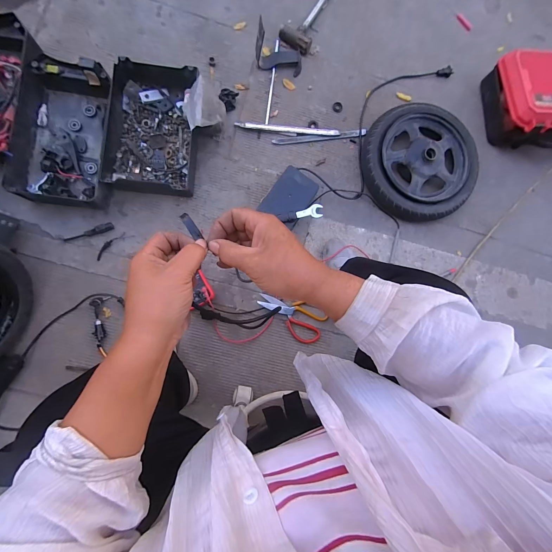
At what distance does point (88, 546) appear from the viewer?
210mm

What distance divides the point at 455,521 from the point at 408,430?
7.9cm

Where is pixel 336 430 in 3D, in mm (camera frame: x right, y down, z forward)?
(55, 141, 254)

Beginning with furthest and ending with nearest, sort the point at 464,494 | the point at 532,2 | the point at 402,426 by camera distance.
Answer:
1. the point at 532,2
2. the point at 402,426
3. the point at 464,494

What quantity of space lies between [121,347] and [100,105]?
2.749ft

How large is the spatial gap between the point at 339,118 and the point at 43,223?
90.1 centimetres

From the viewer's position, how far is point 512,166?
2.902ft

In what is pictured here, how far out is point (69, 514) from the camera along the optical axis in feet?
0.691

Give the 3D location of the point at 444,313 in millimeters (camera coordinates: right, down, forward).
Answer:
(164, 36, 271)

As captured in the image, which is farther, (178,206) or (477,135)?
(477,135)

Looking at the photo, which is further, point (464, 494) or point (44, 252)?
point (44, 252)

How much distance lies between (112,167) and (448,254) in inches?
39.36

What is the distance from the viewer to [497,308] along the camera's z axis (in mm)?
869

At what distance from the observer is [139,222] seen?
78.3 cm

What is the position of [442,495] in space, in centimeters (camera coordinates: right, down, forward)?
(11.0, 14.5, 18.4)

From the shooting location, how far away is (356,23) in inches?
35.31

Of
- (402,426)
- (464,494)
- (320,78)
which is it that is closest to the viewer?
(464,494)

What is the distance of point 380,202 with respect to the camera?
2.716 ft

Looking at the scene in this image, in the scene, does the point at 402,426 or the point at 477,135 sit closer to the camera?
the point at 402,426

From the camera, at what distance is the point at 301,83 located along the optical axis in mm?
854

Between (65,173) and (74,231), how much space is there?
0.159 meters

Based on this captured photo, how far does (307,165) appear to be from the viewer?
0.836 meters

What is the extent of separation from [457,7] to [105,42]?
1144 mm
